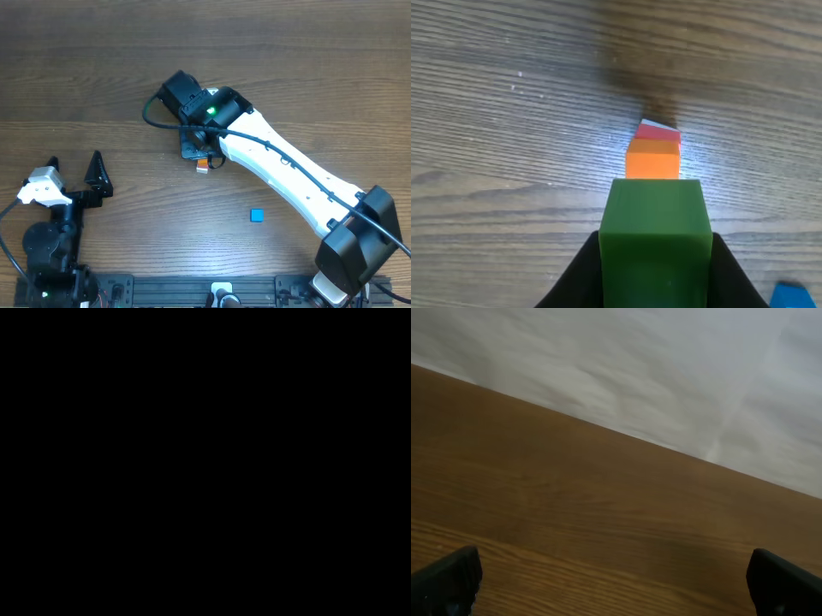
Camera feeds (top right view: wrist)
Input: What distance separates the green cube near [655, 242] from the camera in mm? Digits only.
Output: 76
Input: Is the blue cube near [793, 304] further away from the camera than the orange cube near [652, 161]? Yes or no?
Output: yes
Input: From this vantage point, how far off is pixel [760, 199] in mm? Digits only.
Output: 231
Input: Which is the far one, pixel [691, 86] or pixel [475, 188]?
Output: pixel [475, 188]
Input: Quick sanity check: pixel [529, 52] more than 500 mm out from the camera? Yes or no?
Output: no
